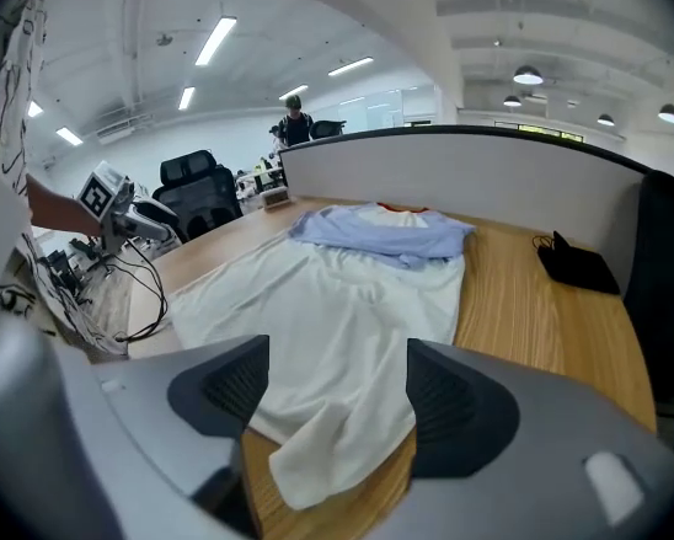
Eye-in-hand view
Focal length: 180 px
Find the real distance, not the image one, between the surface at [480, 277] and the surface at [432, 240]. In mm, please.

114 mm

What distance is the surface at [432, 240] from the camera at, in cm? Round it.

34 cm

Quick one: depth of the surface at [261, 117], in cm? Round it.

463 cm

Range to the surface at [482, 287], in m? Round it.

0.26 m

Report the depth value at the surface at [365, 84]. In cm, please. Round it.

358 cm

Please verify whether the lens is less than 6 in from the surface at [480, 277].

no

